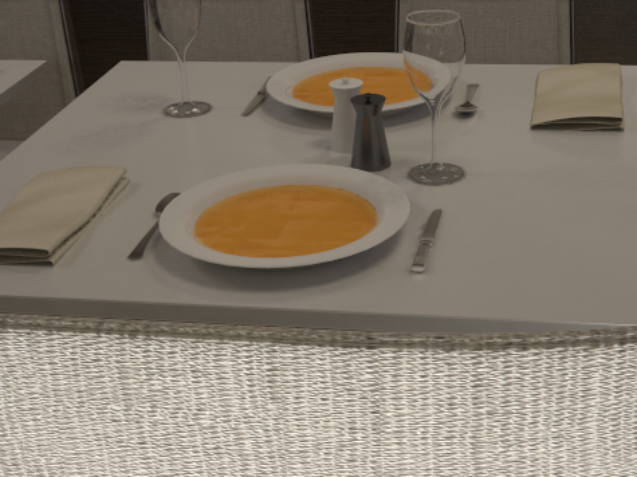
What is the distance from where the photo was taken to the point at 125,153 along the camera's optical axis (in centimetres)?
184

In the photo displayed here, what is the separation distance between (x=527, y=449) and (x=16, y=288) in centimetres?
95

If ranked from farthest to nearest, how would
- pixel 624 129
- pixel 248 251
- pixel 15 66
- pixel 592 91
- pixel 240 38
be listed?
pixel 240 38 > pixel 15 66 > pixel 592 91 > pixel 624 129 > pixel 248 251

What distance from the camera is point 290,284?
1.41 m

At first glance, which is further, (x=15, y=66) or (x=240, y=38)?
(x=240, y=38)

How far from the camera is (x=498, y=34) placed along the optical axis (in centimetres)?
249

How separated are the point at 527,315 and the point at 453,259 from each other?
16 centimetres

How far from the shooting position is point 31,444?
68 centimetres

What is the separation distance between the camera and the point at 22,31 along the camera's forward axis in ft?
8.94

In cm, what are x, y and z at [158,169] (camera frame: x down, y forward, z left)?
(-10, 177, 24)

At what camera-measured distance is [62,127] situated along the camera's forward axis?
197 centimetres

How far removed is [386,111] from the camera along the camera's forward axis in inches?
74.9

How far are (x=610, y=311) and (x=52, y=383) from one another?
0.79 metres

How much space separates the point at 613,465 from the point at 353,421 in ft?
0.46

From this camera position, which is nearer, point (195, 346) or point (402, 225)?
point (195, 346)

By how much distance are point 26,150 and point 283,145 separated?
0.41 m

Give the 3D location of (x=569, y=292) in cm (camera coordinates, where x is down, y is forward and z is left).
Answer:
(6, 135, -29)

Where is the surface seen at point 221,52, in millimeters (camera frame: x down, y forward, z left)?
(-409, 2630, 212)

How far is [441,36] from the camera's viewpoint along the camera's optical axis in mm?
1565

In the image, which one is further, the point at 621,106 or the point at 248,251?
the point at 621,106

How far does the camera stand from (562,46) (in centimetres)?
247

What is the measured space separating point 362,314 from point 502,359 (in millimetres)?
735

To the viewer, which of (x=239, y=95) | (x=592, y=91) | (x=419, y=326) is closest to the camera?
(x=419, y=326)
